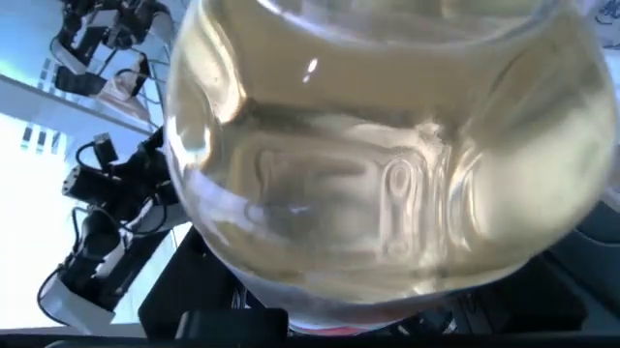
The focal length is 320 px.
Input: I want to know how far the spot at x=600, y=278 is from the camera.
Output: 0.785 m
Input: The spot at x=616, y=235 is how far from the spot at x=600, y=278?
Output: 0.117 m
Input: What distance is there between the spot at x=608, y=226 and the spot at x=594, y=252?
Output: 0.076 m
